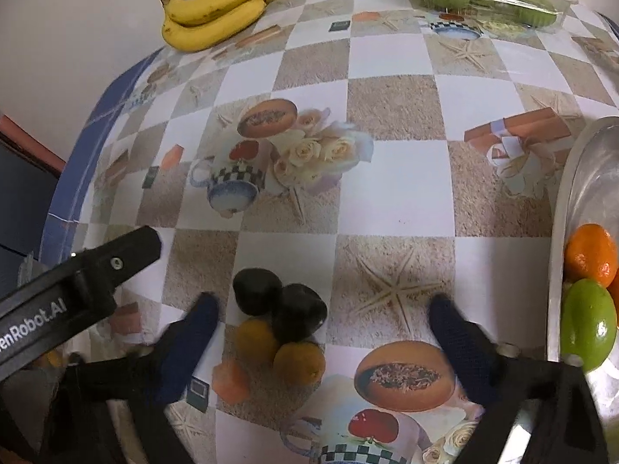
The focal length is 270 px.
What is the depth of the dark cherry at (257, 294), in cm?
14.6
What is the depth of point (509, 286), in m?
0.11
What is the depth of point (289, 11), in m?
0.27
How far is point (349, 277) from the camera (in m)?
0.14
